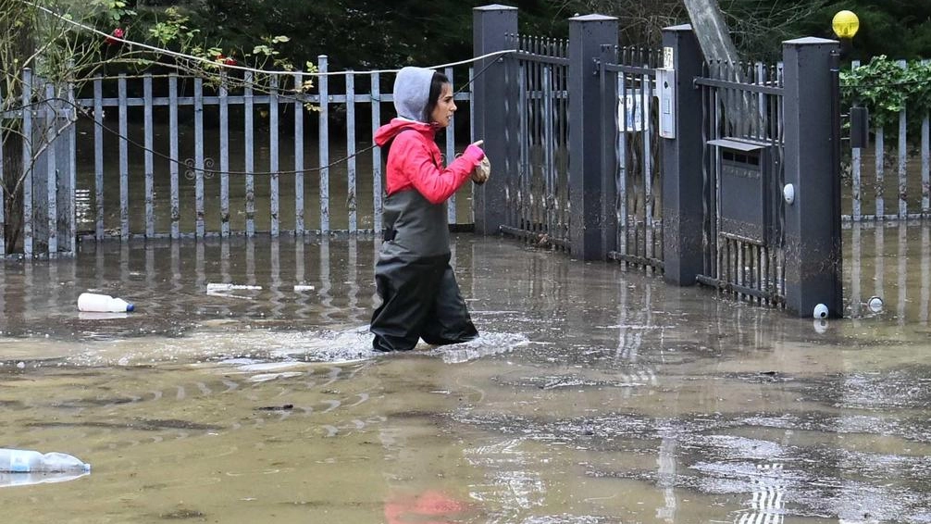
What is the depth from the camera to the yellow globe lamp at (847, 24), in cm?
1512.5
